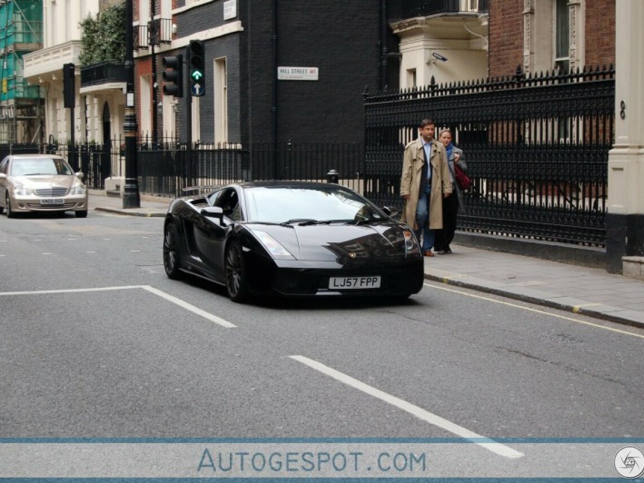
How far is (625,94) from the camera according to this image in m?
13.6

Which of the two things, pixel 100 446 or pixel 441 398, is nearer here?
pixel 100 446

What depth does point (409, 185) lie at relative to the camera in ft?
52.3

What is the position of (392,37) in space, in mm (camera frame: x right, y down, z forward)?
(2023, -5827, 32793)

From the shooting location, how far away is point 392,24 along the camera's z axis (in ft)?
106

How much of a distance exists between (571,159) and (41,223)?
13.9 meters

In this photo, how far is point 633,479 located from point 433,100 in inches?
517

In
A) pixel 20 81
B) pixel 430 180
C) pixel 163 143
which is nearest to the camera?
pixel 430 180

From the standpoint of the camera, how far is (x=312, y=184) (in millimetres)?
12791

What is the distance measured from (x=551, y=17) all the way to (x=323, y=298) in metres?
11.5

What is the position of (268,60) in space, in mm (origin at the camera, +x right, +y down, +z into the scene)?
(-1451, -4874, 30986)

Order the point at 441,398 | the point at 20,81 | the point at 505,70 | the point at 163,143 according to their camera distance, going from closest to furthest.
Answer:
the point at 441,398 < the point at 505,70 < the point at 163,143 < the point at 20,81

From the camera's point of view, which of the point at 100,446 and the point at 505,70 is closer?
the point at 100,446

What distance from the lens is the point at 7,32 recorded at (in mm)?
60742

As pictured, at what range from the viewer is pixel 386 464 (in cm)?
571

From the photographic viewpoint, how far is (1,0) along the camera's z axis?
200ft

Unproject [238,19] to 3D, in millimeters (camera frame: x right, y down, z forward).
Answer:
(-2240, -5958, 30916)

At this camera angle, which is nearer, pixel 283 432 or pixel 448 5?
pixel 283 432

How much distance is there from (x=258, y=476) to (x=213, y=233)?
6.99m

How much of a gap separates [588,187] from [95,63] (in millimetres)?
31914

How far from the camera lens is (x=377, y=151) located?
1994 cm

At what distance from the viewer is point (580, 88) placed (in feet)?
48.2

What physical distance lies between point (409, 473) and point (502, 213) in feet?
37.3
